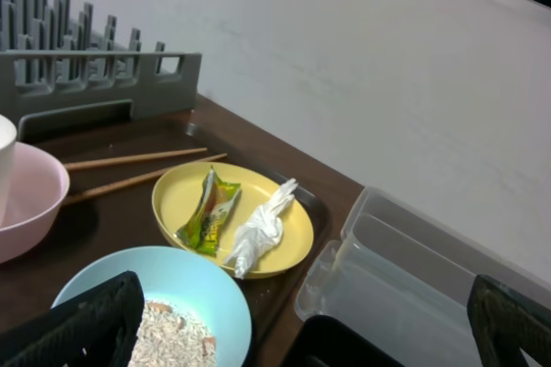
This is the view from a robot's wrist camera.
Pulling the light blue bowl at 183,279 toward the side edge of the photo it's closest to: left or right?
left
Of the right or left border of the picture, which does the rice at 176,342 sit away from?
right
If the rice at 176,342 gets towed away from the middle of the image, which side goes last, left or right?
right
